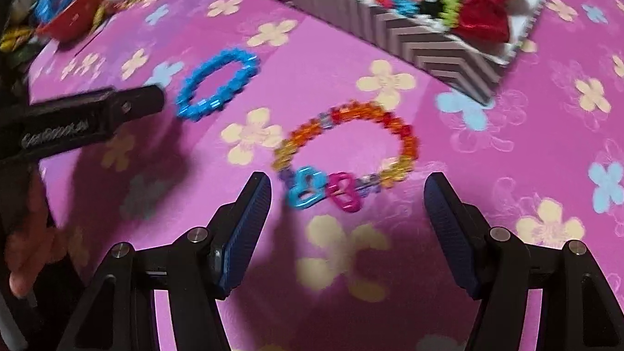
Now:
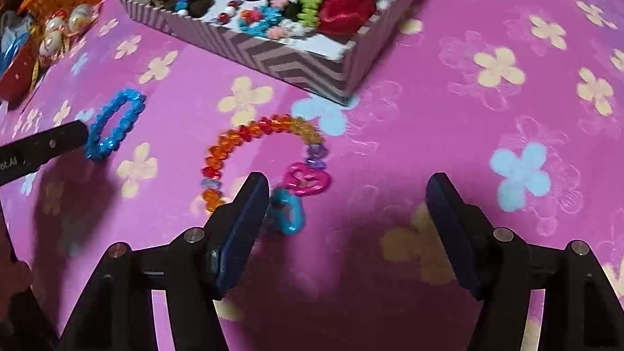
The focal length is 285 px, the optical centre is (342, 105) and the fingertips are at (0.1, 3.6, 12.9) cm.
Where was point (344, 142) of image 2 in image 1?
[486, 137]
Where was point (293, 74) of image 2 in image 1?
[445, 67]
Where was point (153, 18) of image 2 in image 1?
out of view
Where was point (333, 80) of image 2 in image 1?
[490, 81]
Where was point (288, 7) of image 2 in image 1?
[424, 3]
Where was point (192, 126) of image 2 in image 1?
[326, 99]
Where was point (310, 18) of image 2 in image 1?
[451, 19]
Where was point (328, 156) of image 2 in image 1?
[474, 148]
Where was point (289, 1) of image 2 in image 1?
out of view
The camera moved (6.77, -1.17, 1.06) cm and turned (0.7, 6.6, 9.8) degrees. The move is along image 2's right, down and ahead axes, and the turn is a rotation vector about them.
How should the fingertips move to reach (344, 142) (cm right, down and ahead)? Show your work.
Same point in image 1: (486, 137)
Lens distortion: too large to triangulate
Estimated depth ≈ 14.9 cm
Right of the camera = (x - centre x) · depth / focal length = (344 - 342) · 14.9 / 285 = 0.1 cm
Down from the camera = (y - centre y) · depth / focal length = (142 - 105) · 14.9 / 285 = 1.9 cm
From the fingertips = (right, down, depth) - fingertips = (0.1, 1.9, 14.9) - (0.1, 3.6, 12.9) = (0.0, -1.7, 2.0) cm
Between the fingers? no
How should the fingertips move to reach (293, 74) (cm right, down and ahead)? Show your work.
Same point in image 1: (445, 67)
Lens distortion: small
Corrected for the turn = (445, 67) rotated by (-0.7, -6.6, -9.8) degrees = (402, 58)
Shift in x = 402 - 293 = 109 px
Pixels from centre = 402 - 342 = 60 px
Depth = (focal length · move right - pixels from centre · move ahead) / shift = (285 · 6.77 - 60 · 1.06) / 109 = (1929.45 - 63.6) / 109 = 1865.85 / 109 = 17.1 cm
Right of the camera = (x - centre x) · depth / focal length = (293 - 342) · 17.1 / 285 = -2.9 cm
Down from the camera = (y - centre y) · depth / focal length = (74 - 105) · 17.1 / 285 = -1.9 cm
From the fingertips = (right, down, depth) - fingertips = (-2.9, -1.9, 17.1) - (0.1, 3.6, 12.9) = (-3.0, -5.5, 4.2) cm
Between the fingers? no
